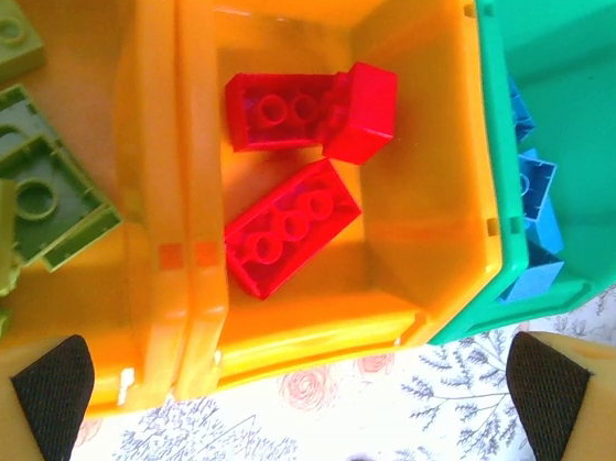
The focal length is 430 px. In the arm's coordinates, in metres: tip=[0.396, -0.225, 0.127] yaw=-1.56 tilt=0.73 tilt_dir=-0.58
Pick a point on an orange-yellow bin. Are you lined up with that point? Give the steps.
Orange-yellow bin: pixel (148, 20)
Where the gripper would land if it went straight down: (189, 305)
Error right in the image ≈ -0.030 m
Error up in the image ≈ 0.087 m
Image right, in the arm's axes = (cos(yaw), sin(yaw)) = (cos(-1.56), sin(-1.56)) = (0.011, -1.000)
Image up, in the arm's axes = (-sin(yaw), cos(yaw)) = (1.000, 0.011)
Move = error right × image right + error up × image up = -0.030 × (0.011, -1.000) + 0.087 × (1.000, 0.011) = (0.087, 0.031) m
Target = tip + move = (0.396, -0.225) + (0.087, 0.031) = (0.483, -0.194) m
Length of the move = √(0.087² + 0.031²) = 0.092 m
Lined up (within 0.02 m)? 0.092 ≥ 0.02, so no
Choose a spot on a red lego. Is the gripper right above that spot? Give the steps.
Red lego: pixel (270, 241)
Where the gripper would land if it went straight down: (189, 305)
Error right in the image ≈ 0.029 m
Error up in the image ≈ 0.028 m
Image right, in the arm's axes = (cos(yaw), sin(yaw)) = (cos(-1.56), sin(-1.56)) = (0.011, -1.000)
Image up, in the arm's axes = (-sin(yaw), cos(yaw)) = (1.000, 0.011)
Move = error right × image right + error up × image up = 0.029 × (0.011, -1.000) + 0.028 × (1.000, 0.011) = (0.028, -0.029) m
Target = tip + move = (0.396, -0.225) + (0.028, -0.029) = (0.424, -0.254) m
Length of the move = √(0.028² + (-0.029)²) = 0.040 m
Lined up (within 0.02 m)? 0.040 ≥ 0.02, so no
